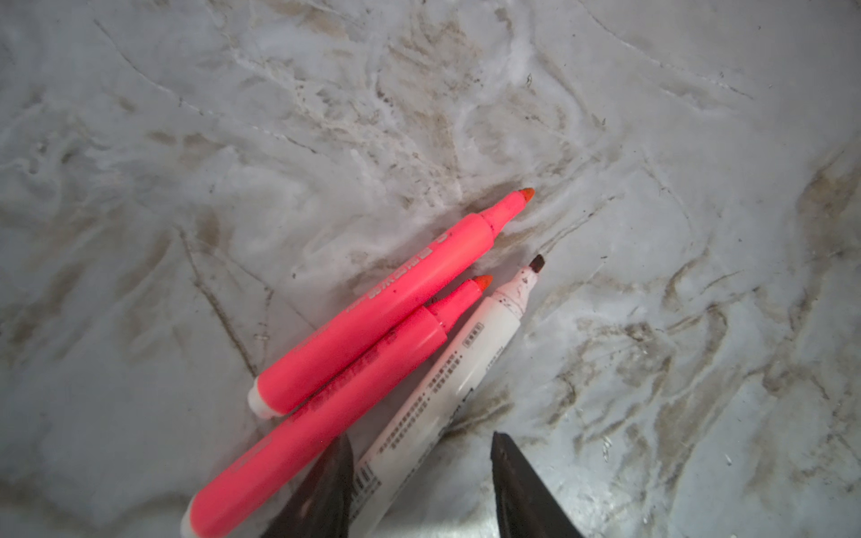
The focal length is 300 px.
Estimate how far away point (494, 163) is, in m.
0.128
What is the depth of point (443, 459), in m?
0.110
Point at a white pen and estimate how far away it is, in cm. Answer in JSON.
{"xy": [399, 451], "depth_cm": 9.6}
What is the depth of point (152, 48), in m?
0.122
